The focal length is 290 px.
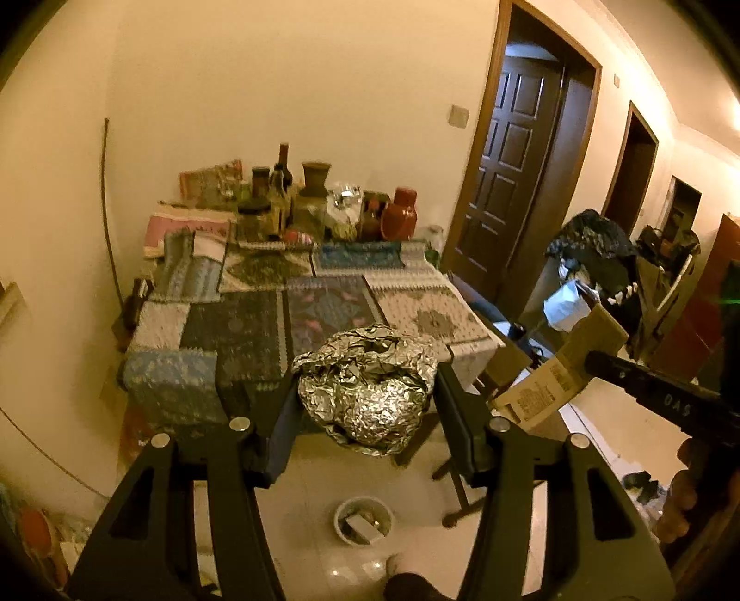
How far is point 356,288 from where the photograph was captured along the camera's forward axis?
65.8 cm

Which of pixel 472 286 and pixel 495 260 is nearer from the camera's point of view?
pixel 495 260

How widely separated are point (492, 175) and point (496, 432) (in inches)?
84.17

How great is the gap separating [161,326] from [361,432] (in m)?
0.536

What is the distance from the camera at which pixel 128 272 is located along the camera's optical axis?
0.875 m

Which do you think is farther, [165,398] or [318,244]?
[318,244]

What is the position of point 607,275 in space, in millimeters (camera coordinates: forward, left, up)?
(1192, -1352, 128)

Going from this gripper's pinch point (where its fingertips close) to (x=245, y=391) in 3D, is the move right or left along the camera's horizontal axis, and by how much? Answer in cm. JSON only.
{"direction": "left", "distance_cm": 20.0}

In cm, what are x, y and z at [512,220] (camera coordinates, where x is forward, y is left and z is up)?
(175.2, -99.7, 54.0)

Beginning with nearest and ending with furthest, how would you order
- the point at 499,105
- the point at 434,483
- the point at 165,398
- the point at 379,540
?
the point at 165,398 → the point at 379,540 → the point at 434,483 → the point at 499,105

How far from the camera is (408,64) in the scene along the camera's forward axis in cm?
76.3

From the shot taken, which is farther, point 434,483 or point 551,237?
point 551,237

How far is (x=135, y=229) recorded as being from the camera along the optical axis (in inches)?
31.61

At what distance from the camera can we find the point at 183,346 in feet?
1.389

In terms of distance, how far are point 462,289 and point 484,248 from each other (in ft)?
1.207

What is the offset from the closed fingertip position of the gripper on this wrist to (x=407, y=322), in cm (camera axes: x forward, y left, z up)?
(45.3, -7.9, -1.6)

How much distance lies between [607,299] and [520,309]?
72.9cm

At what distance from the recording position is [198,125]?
0.697 metres

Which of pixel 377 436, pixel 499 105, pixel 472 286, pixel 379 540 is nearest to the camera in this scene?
pixel 377 436

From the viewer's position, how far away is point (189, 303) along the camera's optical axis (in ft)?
1.678

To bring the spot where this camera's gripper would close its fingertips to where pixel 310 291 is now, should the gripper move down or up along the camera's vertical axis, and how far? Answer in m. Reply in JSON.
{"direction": "up", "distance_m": 0.050}

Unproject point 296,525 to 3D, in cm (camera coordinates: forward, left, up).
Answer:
(71.1, 24.7, -77.2)

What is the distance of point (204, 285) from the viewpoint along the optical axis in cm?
56.4

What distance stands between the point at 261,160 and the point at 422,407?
100.1 centimetres

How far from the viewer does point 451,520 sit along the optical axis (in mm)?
759

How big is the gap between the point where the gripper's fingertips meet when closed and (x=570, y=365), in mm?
173

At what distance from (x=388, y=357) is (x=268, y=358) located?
0.395 metres
